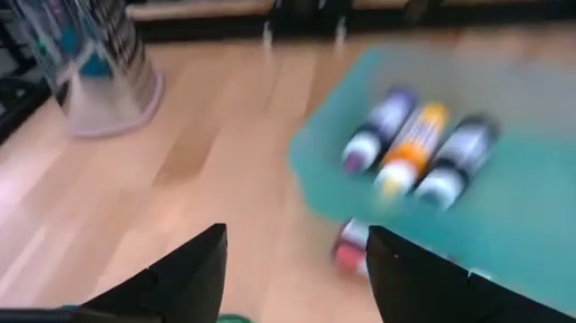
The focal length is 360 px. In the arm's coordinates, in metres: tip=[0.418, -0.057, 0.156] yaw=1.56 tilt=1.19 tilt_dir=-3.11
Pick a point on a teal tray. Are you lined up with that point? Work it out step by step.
Teal tray: pixel (526, 241)
Going straight down, the gripper lands: below the picture
Gap right in the picture: about 0.175 m
Gap up in the picture: about 0.099 m
Picture right, in the arm's axes = (cos(yaw), sin(yaw)) = (cos(1.56), sin(1.56)) = (0.011, 1.000)
Picture up, in the arm's axes = (-sin(yaw), cos(yaw)) = (-1.000, 0.011)
Move = gap right * picture right + gap up * picture up = 0.175 * (0.011, 1.000) + 0.099 * (-1.000, 0.011) = (-0.097, 0.176) m
Target = tip + move = (0.418, -0.057) + (-0.097, 0.176) = (0.321, 0.119) m
Length of the move = sqrt((-0.097)^2 + 0.176^2) = 0.201 m
Lined up (within 0.02 m)? 0.201 >= 0.02, so no
